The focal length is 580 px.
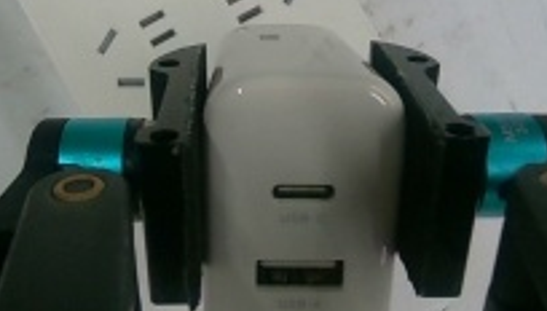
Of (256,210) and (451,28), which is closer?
(256,210)

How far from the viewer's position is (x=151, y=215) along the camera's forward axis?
0.270ft

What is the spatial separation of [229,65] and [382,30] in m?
0.122

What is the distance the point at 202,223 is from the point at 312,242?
18 mm

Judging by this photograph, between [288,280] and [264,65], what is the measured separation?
1.38 inches

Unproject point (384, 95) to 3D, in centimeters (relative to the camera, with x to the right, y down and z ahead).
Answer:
(1.7, -0.9, 8.8)

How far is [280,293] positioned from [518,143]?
0.145ft

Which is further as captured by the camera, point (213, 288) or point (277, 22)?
point (277, 22)

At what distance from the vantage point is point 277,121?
8.8 cm

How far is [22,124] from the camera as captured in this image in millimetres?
185

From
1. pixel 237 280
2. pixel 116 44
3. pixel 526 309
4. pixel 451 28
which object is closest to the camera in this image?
pixel 526 309

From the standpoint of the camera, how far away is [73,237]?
0.215 feet

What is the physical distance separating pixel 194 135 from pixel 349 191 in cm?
2.6

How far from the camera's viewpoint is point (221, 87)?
0.291ft

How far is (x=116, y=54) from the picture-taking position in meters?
0.162

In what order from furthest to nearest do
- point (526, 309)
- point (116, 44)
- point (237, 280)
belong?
1. point (116, 44)
2. point (237, 280)
3. point (526, 309)

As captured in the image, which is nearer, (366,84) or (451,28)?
(366,84)

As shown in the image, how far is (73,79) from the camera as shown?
0.526 ft

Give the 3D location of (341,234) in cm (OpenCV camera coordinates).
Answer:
(1.1, 1.2, 9.4)

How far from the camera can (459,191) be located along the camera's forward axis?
8.5 cm

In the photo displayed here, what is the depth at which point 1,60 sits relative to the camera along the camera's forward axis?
0.185m

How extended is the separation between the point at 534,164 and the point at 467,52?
136mm

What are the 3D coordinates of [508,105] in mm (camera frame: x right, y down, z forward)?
(82, -18, 209)
